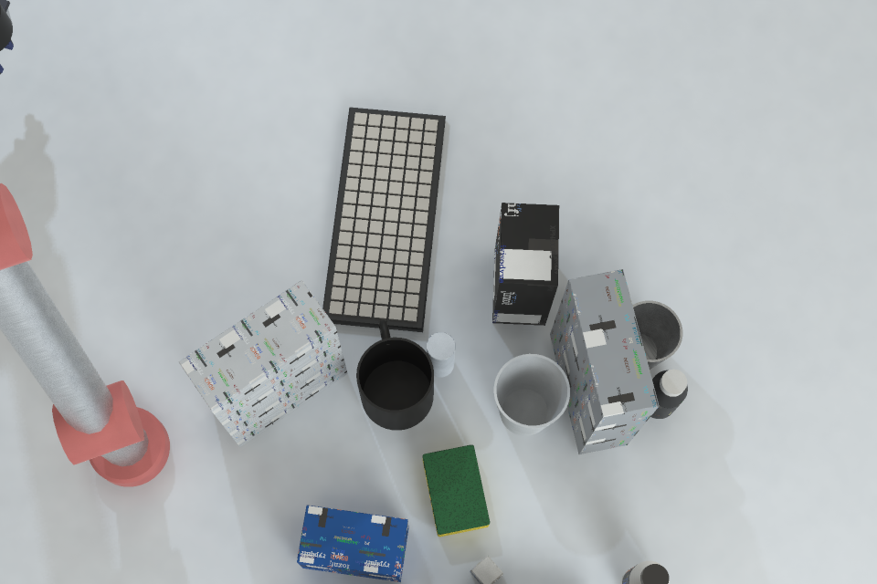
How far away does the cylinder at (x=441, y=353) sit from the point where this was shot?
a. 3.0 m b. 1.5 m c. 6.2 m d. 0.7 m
b
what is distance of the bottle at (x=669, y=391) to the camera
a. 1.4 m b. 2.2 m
a
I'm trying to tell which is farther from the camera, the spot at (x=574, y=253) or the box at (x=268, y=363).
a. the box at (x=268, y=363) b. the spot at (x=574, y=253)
b
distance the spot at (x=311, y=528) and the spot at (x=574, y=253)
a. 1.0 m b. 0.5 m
b
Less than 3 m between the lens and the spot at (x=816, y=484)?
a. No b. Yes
b
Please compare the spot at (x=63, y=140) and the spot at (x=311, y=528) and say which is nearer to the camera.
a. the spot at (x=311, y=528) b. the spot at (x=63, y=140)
a
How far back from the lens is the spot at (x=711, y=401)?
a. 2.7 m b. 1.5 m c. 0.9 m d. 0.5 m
b
